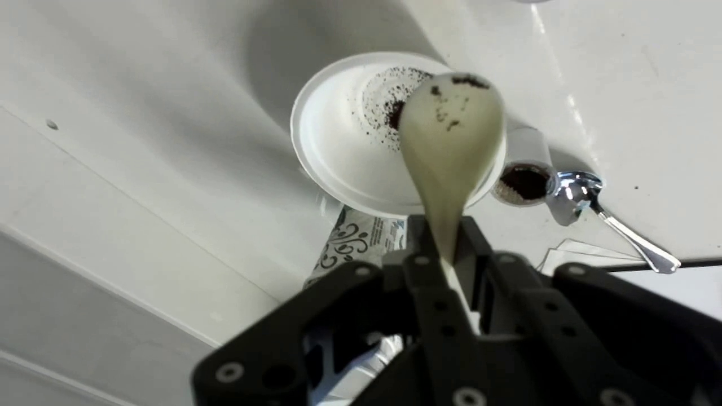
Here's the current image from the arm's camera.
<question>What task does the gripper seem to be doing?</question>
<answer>It seems to be using a spoon to scoop dark grounds or powder into a white bowl or cup.</answer>
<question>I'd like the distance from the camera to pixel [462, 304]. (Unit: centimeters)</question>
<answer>9.8</answer>
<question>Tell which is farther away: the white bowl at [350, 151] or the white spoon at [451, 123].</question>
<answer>white bowl</answer>
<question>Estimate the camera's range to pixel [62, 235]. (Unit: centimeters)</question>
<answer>48.0</answer>
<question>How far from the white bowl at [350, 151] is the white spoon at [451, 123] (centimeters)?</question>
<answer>20.0</answer>
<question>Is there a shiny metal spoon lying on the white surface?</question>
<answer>Yes, there is.</answer>
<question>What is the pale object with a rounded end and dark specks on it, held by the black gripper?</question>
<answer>It is a white spoon.</answer>
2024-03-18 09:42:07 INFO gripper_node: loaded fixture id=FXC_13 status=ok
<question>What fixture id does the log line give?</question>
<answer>The fixture id in the log line is FXC_13.</answer>
